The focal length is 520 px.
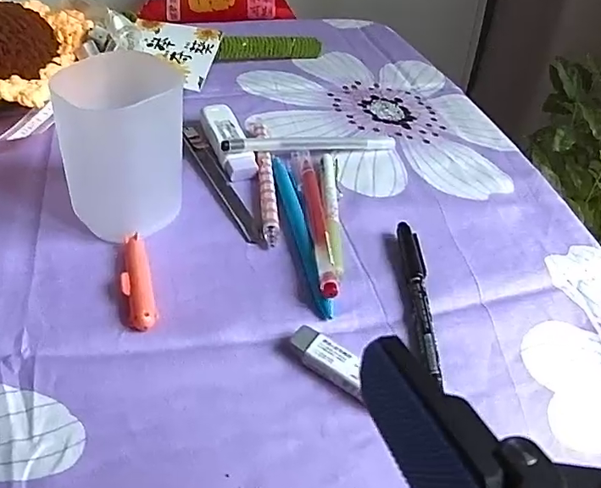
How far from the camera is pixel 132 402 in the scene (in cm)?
23.0

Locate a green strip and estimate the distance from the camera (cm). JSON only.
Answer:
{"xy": [269, 48], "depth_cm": 49.4}

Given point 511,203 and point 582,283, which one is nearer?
point 582,283

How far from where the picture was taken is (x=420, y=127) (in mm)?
449

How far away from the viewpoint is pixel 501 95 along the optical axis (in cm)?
99.6

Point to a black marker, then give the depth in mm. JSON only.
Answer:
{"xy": [417, 299], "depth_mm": 295}

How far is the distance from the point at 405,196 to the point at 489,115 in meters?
0.783

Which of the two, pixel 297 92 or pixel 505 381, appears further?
pixel 297 92

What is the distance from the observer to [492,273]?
32.8cm

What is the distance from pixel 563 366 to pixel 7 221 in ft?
1.191

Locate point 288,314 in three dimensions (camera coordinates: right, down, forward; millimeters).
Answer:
(-6, 38, 284)

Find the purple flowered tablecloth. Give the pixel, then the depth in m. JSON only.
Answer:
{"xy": [189, 453], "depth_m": 0.218}

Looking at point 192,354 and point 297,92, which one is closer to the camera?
point 192,354

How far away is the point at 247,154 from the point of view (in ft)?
1.196

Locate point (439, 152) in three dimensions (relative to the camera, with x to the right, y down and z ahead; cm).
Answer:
(12.0, -7.3, 42.4)

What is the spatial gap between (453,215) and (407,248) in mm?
67

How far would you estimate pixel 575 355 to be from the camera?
289 mm

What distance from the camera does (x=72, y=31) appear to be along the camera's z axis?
402 millimetres

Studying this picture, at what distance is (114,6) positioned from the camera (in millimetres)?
683

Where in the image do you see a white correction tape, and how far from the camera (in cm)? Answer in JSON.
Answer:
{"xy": [227, 129], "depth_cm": 37.4}

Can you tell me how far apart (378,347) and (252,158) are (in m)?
0.268

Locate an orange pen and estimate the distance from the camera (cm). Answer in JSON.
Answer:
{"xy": [136, 283], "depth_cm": 26.8}

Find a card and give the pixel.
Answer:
(183, 52)
